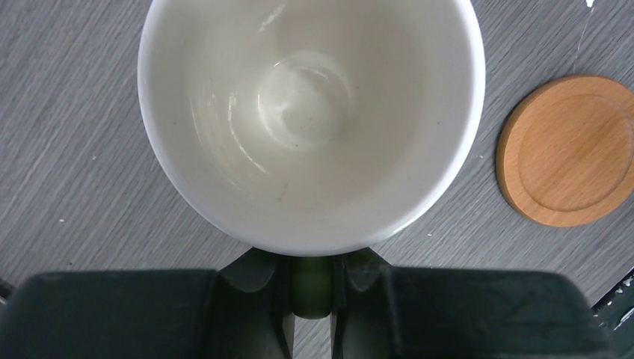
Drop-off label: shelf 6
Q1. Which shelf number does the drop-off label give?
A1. The label gives shelf 6.

Q2. Which is farther out, pixel (x=378, y=201) or pixel (x=53, y=96)?
A2. pixel (x=53, y=96)

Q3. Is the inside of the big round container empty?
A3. Yes, nothing can be seen inside it.

Q4. So how much further back is the point at (x=309, y=112) than pixel (x=259, y=239), then? In cm, please. A rough figure will do.
A4. 3 centimeters

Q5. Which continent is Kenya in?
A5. Kenya is in Africa.

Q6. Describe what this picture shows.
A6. A dark gripper is at the bottom edge by a white, round, open container seen from above, with a round wooden disc to the right on a grey surface.

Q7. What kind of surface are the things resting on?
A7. They are on a grey surface with a streaky, wood-grain look.

